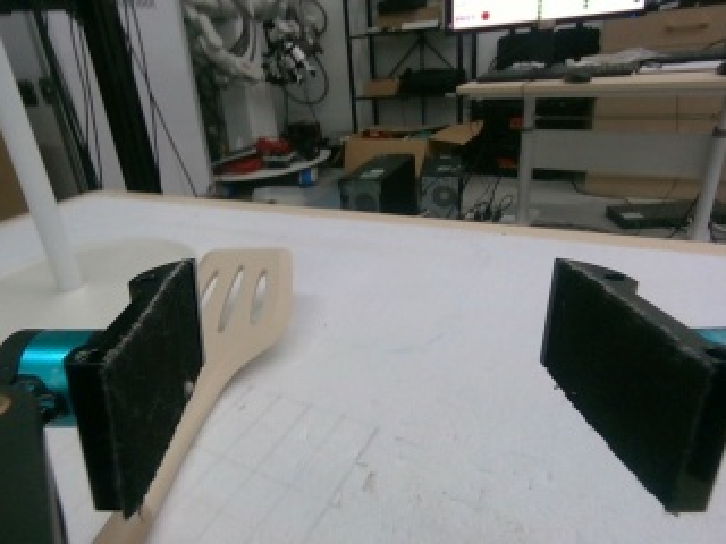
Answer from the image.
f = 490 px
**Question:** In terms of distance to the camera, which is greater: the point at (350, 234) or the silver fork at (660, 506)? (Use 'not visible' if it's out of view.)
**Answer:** not visible

**Question:** What's the range from the camera to the stand at (48, 298)? (Use 'not visible' if it's out of view.)
**Answer:** ~369 millimeters.

